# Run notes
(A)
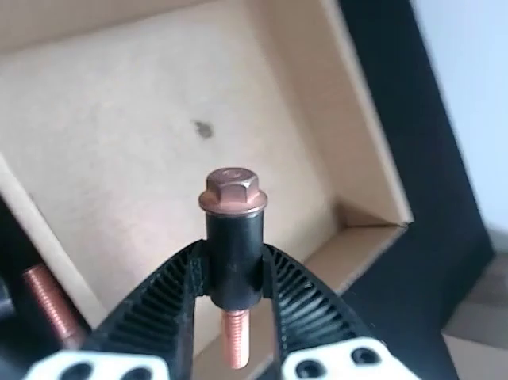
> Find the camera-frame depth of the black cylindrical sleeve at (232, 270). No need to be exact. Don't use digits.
One hundred fifteen millimetres.
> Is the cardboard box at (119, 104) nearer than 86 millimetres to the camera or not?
No.
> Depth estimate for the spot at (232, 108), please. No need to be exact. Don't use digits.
Two hundred thirty millimetres.
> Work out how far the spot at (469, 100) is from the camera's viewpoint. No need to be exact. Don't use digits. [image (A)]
Three hundred seventy-three millimetres.
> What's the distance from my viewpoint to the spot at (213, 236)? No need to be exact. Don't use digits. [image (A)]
One hundred fourteen millimetres.
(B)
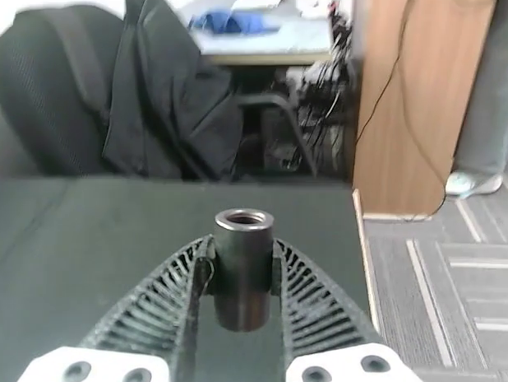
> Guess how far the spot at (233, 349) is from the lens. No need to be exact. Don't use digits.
Two hundred thirty-five millimetres.
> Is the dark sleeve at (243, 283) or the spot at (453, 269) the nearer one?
The dark sleeve at (243, 283).
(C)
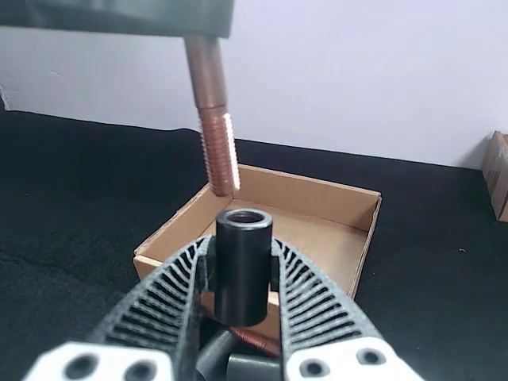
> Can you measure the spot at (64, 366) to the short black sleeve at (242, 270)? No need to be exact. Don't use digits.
Sixty millimetres.
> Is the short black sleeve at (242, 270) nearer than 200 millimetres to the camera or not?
Yes.
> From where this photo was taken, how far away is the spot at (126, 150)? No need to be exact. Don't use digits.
Five hundred seventy-seven millimetres.
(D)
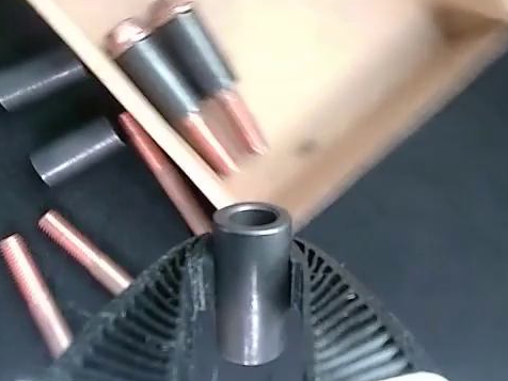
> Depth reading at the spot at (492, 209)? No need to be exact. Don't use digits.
Two hundred ninety-two millimetres.
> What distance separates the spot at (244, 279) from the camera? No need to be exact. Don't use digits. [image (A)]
One hundred seventeen millimetres.
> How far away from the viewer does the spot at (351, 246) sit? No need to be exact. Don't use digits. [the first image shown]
Two hundred fifty-nine millimetres.
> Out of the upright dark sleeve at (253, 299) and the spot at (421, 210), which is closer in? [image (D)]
The upright dark sleeve at (253, 299).
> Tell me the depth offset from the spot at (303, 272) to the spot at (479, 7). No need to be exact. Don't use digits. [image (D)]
One hundred twenty-three millimetres.
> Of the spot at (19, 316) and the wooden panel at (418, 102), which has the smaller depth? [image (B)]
The spot at (19, 316).
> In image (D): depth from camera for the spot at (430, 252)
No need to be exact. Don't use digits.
Two hundred eighty-five millimetres.
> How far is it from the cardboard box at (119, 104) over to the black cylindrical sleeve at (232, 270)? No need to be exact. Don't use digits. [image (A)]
One hundred eighteen millimetres.
